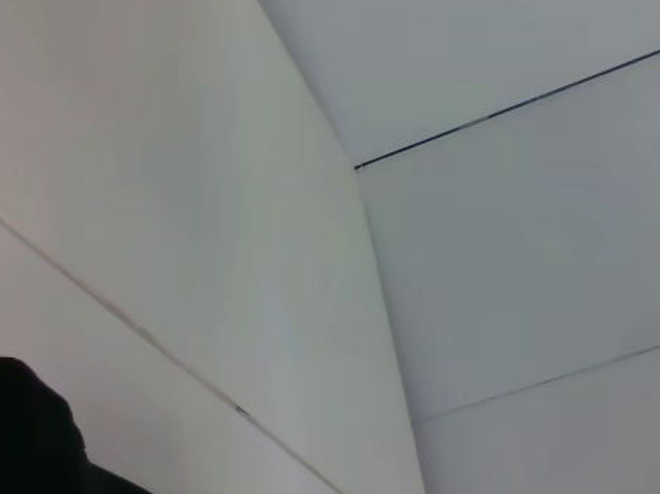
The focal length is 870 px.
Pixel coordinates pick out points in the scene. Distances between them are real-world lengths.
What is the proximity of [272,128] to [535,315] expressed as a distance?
15.11 inches

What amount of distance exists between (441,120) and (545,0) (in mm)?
200

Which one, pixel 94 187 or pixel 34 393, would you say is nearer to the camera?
pixel 34 393

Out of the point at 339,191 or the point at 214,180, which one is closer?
the point at 214,180

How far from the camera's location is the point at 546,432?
94.2 centimetres

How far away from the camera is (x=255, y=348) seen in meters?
0.61

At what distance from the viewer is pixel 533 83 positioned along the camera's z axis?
1113 mm

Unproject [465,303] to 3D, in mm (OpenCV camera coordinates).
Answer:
(164, 69, 1050)

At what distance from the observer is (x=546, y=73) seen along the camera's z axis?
1.10m

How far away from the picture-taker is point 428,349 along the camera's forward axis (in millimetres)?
1044

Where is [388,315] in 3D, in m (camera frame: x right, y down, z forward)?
(0.073, 0.086, 1.086)

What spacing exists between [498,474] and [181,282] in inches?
21.37

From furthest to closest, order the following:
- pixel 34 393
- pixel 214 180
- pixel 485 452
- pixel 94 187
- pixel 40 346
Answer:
pixel 485 452
pixel 214 180
pixel 94 187
pixel 40 346
pixel 34 393

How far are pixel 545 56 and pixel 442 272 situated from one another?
301 millimetres

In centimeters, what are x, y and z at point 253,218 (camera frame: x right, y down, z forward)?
(-6.2, -2.3, 70.4)

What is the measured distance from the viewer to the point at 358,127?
45.32 inches

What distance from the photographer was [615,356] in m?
0.95

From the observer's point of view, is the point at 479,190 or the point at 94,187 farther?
the point at 479,190

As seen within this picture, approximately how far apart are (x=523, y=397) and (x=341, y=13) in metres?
0.49

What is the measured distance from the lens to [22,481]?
273 millimetres

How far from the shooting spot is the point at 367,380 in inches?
34.40

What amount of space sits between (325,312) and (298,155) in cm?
19.6

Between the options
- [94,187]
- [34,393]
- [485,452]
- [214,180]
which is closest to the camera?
[34,393]
